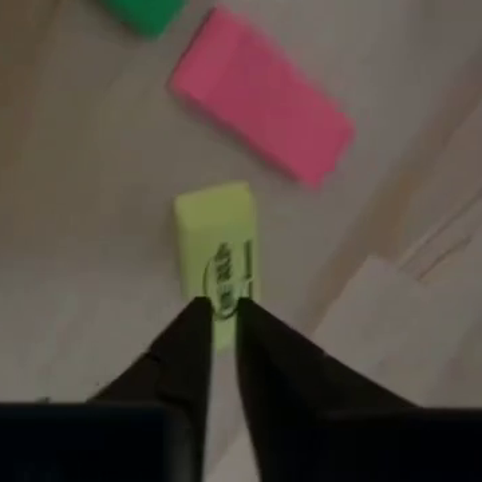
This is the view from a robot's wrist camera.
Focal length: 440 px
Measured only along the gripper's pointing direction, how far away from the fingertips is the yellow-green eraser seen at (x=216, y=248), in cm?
Approx. 1.7 centimeters.
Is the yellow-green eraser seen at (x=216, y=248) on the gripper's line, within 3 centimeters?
Yes.
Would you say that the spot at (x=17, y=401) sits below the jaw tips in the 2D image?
Yes.
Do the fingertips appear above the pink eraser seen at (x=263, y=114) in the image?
No.
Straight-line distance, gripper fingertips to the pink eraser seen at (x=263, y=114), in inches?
Approx. 2.0 inches.
